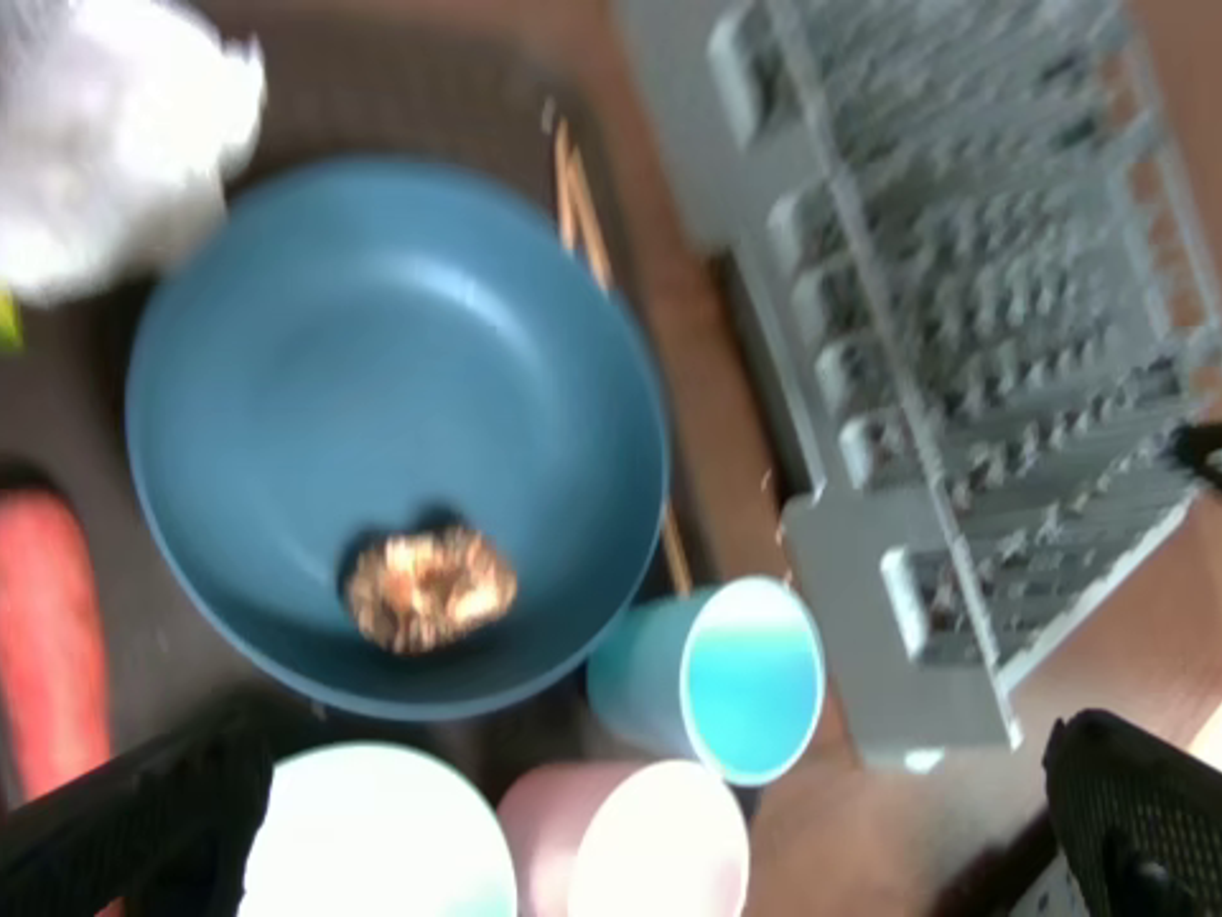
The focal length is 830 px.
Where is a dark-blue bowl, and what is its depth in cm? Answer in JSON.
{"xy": [390, 373], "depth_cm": 34.2}
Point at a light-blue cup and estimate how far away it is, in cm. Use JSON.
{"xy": [668, 704], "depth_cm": 31.3}
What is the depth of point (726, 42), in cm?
42.3
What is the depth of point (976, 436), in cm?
57.8
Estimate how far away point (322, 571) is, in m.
0.312
